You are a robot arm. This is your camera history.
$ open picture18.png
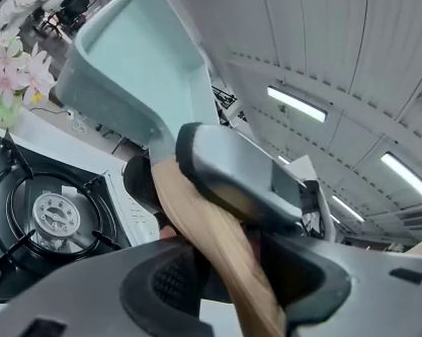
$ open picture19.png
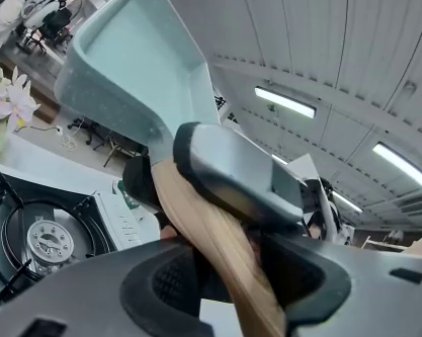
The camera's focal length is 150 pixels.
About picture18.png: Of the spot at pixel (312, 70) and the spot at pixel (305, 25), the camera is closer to the spot at pixel (305, 25).
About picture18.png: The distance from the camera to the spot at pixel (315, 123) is 8.6ft.
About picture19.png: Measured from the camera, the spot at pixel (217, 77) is 11.3ft away.
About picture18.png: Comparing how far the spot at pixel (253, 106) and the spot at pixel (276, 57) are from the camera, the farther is the spot at pixel (253, 106).
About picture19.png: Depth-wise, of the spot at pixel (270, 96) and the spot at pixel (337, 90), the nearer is the spot at pixel (337, 90).
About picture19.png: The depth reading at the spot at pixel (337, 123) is 6.8ft.
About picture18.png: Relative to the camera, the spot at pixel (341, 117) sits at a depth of 6.3ft.
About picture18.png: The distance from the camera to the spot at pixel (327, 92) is 5.6ft.
